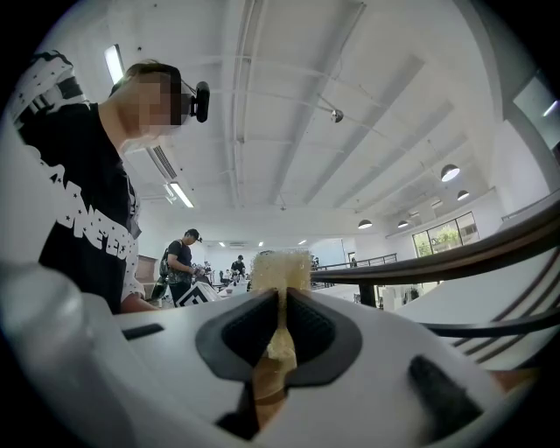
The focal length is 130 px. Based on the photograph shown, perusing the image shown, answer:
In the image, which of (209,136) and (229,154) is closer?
(209,136)

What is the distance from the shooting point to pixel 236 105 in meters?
1.630

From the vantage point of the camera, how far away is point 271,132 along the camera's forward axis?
2477 mm

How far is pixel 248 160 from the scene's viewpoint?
3.088 m

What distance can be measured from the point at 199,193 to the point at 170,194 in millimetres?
1260

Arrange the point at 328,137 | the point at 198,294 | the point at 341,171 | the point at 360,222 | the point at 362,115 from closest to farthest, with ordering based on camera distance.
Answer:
the point at 198,294 < the point at 362,115 < the point at 328,137 < the point at 341,171 < the point at 360,222

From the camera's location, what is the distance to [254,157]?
3.021 metres

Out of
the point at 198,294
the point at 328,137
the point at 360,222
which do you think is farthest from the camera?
the point at 360,222

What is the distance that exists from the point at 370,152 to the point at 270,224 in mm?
4133

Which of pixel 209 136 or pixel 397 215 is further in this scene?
pixel 397 215

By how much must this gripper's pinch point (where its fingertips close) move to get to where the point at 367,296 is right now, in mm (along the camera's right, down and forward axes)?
(374, 259, 365)

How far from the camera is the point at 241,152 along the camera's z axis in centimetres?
262.1

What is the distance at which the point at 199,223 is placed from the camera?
14.792ft

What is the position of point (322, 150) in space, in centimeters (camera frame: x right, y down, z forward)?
(102.9, -192.0, 311.9)

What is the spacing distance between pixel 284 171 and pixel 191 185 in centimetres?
283.4

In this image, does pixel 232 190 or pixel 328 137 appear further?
pixel 232 190

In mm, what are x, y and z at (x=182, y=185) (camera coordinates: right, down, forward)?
(-2825, -1100, 3098)

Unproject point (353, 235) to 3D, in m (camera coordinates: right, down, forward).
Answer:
(3.272, 0.538, 5.658)

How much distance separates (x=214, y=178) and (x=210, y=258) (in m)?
3.238

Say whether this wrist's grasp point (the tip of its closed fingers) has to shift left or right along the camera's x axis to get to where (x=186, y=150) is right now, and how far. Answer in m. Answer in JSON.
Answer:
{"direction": "left", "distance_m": 2.146}

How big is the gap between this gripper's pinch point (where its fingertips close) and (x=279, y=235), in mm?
5007

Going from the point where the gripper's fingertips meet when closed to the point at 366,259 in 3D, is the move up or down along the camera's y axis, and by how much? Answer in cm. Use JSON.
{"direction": "down", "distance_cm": 165.7}

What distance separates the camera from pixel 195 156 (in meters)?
2.542

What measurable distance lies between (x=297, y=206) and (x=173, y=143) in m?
4.539

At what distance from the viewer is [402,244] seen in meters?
5.765

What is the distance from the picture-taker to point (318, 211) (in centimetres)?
549.4

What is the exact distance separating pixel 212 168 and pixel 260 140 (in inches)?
56.88
